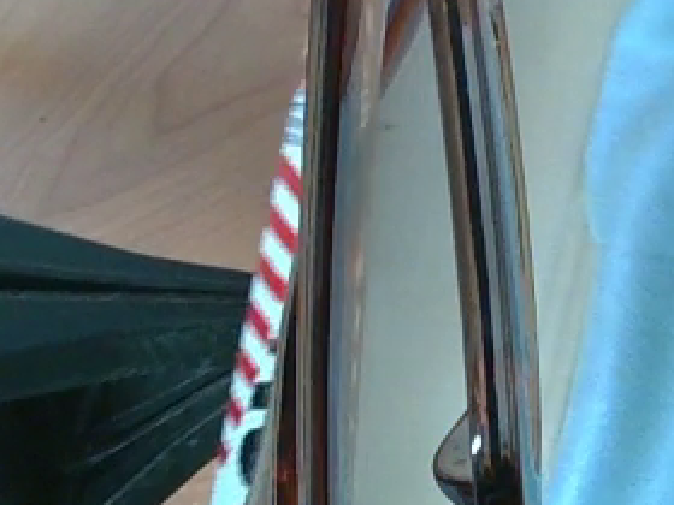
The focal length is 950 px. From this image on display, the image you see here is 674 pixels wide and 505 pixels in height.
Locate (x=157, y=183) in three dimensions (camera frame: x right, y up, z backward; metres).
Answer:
(-0.062, 0.024, -0.348)

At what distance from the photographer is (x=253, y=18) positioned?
30.0 cm

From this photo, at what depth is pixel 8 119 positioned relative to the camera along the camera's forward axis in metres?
0.49

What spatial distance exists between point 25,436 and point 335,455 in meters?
0.10

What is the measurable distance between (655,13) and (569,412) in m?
0.07

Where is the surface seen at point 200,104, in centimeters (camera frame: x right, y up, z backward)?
(-4.4, 4.9, -32.5)

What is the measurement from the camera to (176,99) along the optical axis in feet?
1.11

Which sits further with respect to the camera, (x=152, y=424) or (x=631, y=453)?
(x=152, y=424)

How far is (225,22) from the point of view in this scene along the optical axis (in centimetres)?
31.5

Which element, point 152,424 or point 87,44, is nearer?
point 152,424

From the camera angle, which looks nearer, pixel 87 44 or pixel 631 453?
pixel 631 453

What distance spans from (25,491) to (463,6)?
0.416 feet

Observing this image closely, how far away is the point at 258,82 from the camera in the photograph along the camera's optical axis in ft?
0.97

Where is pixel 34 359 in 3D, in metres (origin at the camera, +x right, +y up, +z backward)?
(-0.047, -0.017, -0.160)

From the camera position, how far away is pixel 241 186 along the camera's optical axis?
29.9 cm

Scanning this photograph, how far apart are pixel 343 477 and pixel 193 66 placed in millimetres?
255

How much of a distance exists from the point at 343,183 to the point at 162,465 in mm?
101

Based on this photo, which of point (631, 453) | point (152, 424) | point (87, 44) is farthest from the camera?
point (87, 44)

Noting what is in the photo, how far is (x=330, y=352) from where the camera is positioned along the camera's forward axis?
0.311ft

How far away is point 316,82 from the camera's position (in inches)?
3.75

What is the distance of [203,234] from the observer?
0.32m

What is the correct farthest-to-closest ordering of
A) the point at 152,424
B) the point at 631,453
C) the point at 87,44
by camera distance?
1. the point at 87,44
2. the point at 152,424
3. the point at 631,453
